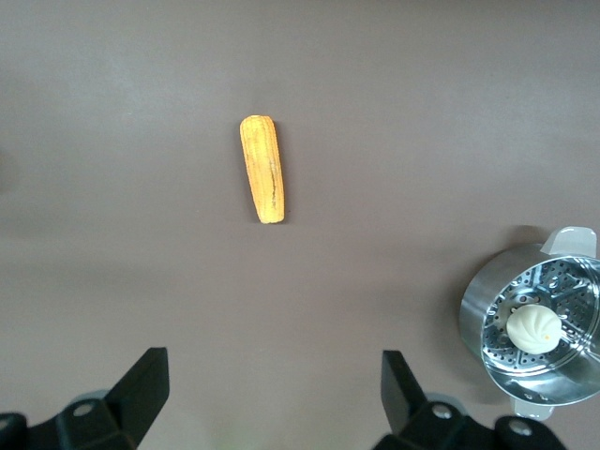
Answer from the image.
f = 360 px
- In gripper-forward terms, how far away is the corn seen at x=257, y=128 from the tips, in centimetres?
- 35.4 centimetres.
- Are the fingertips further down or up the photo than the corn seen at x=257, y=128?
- Down.
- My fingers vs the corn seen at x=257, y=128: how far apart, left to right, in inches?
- Left by 1.9 inches.
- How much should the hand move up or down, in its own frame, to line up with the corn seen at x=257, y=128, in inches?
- Up by 6.0 inches.
